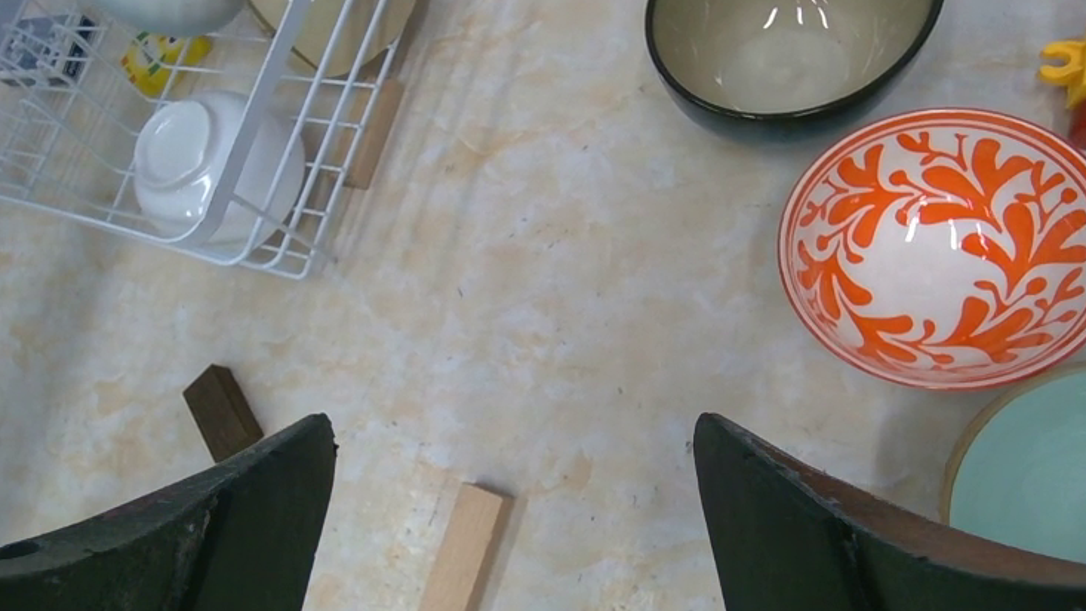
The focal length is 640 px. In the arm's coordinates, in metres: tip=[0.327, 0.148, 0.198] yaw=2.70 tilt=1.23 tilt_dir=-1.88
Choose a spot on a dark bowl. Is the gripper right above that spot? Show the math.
Dark bowl: at (777, 52)
Going straight down, the gripper lands at: (649, 498)
Gap right in the image ≈ 0.084 m
Gap up in the image ≈ 0.219 m
Image right, in the arm's axes = (cos(yaw), sin(yaw)) = (cos(2.70), sin(2.70)) = (-0.904, 0.427)
Image up, in the arm's axes = (-sin(yaw), cos(yaw)) = (-0.427, -0.904)
Move = gap right × image right + gap up × image up = 0.084 × (-0.904, 0.427) + 0.219 × (-0.427, -0.904) = (-0.169, -0.162) m
Target = tip + move = (0.327, 0.148) + (-0.169, -0.162) = (0.158, -0.014) m
Length of the move = √((-0.169)² + (-0.162)²) = 0.234 m
Lined up (within 0.02 m)? 0.234 ≥ 0.02, so no
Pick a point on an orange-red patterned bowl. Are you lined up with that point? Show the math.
Orange-red patterned bowl: at (956, 230)
Going straight down, the gripper lands at: (649, 498)
Gap right in the image ≈ 0.145 m
Gap up in the image ≈ 0.107 m
Image right, in the arm's axes = (cos(yaw), sin(yaw)) = (cos(2.70), sin(2.70)) = (-0.904, 0.427)
Image up, in the arm's axes = (-sin(yaw), cos(yaw)) = (-0.427, -0.904)
Move = gap right × image right + gap up × image up = 0.145 × (-0.904, 0.427) + 0.107 × (-0.427, -0.904) = (-0.177, -0.035) m
Target = tip + move = (0.327, 0.148) + (-0.177, -0.035) = (0.150, 0.113) m
Length of the move = √((-0.177)² + (-0.035)²) = 0.180 m
Lined up (within 0.02 m)? 0.180 ≥ 0.02, so no
